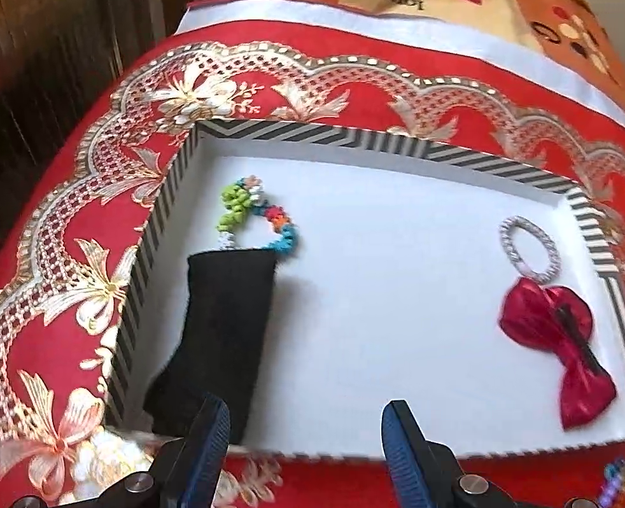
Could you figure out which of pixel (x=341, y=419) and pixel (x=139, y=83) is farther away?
pixel (x=139, y=83)
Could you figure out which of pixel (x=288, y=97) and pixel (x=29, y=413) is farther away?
pixel (x=288, y=97)
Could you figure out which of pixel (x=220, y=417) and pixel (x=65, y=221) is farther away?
pixel (x=65, y=221)
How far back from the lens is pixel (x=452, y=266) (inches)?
10.4
